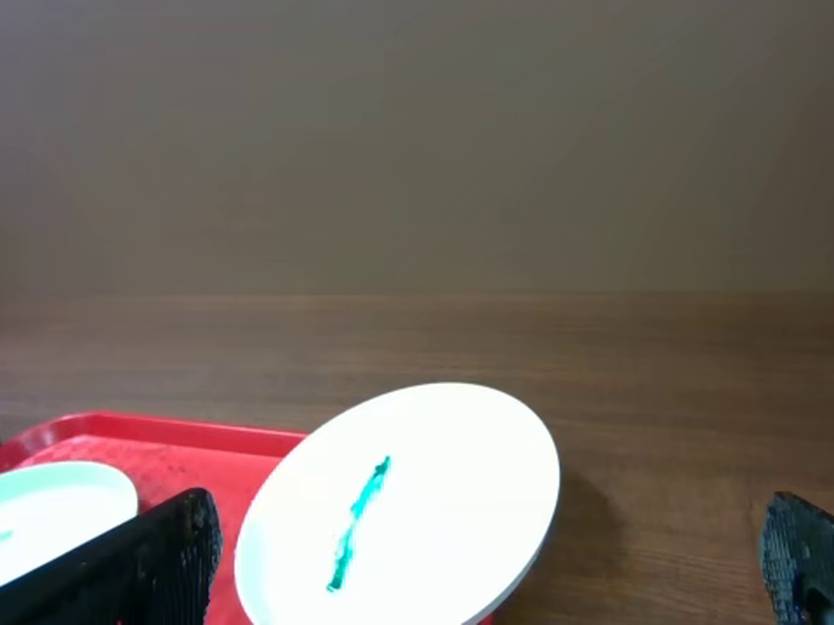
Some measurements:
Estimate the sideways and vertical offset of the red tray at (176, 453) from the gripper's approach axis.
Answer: left: 9.4 in, down: 8.0 in
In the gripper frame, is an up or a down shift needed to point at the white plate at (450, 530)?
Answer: down
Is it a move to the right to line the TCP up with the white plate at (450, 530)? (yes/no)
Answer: no
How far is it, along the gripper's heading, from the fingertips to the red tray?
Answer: 10.4 in
